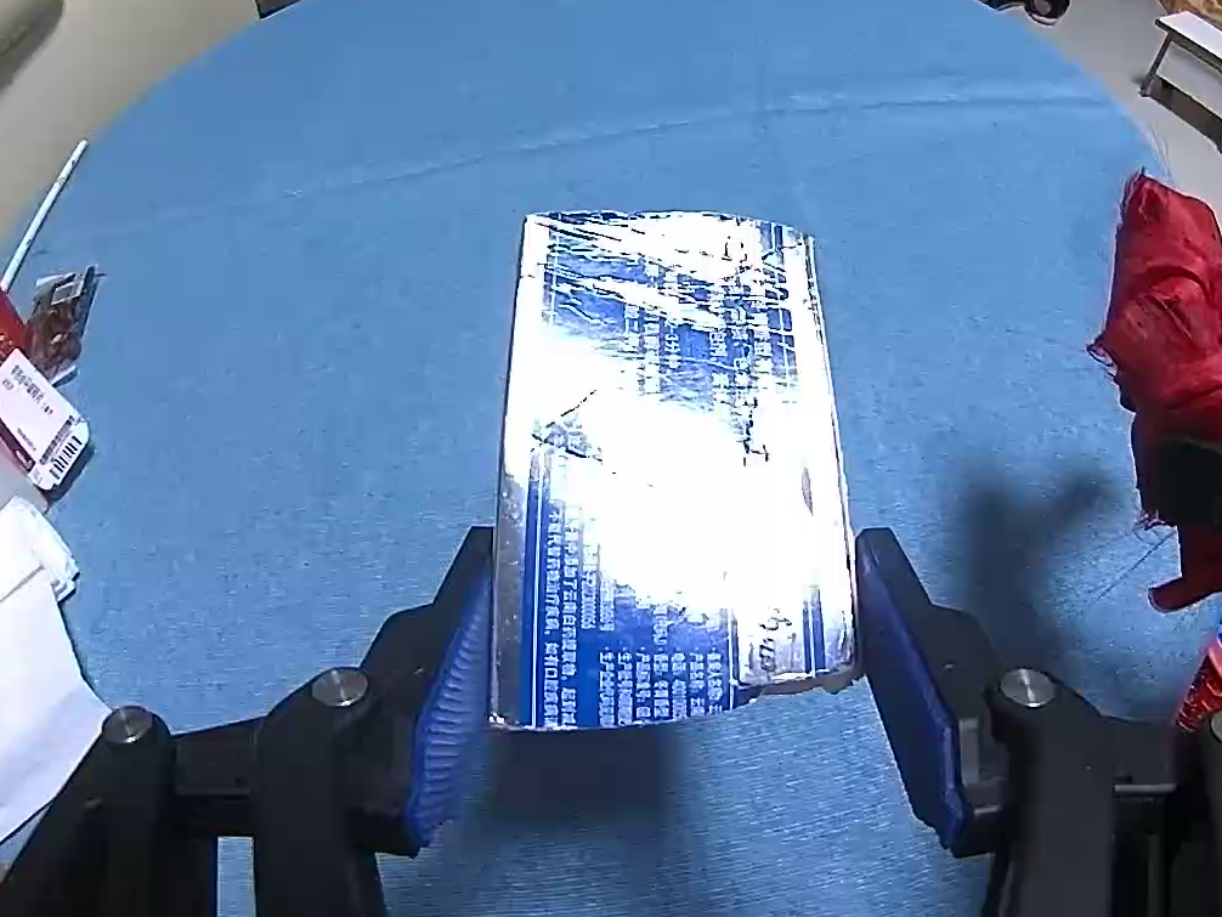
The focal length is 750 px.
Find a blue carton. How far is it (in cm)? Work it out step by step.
Pixel: (671, 445)
Edges: (502, 471), (843, 471)
Span in the image = 843 - 502 = 341 px
Physical span ≈ 5.5 cm
Distance = focal length · physical span / span in the image = 750 · 5.5 / 341 = 12.1 cm
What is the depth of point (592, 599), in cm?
10.4
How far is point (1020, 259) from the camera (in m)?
0.327
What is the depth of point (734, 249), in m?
0.137
